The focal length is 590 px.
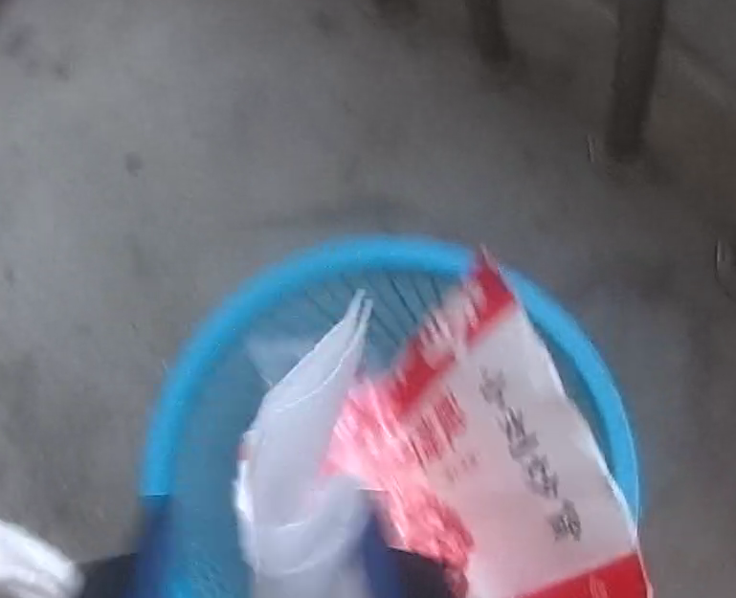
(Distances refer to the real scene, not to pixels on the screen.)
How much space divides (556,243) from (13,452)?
25.73 inches

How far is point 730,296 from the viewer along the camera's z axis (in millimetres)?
462

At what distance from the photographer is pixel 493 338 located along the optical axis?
286 millimetres

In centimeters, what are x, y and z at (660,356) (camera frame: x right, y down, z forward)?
(25.6, 4.2, 46.6)

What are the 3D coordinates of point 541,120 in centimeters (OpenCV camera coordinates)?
(17.4, -17.7, 54.7)

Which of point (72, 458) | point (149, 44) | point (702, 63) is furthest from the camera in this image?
point (149, 44)

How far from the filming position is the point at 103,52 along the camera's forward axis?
0.759 metres

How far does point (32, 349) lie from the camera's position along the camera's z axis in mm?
642

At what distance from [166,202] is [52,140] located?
26.6cm

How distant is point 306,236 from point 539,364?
0.349 meters

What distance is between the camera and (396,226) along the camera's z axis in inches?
21.90

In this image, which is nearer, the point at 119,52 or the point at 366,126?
the point at 366,126

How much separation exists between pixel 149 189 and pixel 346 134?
0.795 feet

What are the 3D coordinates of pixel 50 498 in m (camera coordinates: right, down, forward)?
(-0.361, 0.227, 0.579)

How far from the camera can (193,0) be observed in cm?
73.0

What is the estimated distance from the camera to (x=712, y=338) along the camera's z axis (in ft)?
1.504

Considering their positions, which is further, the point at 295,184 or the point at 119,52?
the point at 119,52

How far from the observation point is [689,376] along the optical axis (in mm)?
455

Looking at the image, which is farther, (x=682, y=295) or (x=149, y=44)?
(x=149, y=44)

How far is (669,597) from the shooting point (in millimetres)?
409

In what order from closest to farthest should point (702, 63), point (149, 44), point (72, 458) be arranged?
point (702, 63) → point (72, 458) → point (149, 44)

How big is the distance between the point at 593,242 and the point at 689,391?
0.511 feet

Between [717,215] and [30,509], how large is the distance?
80.4 centimetres
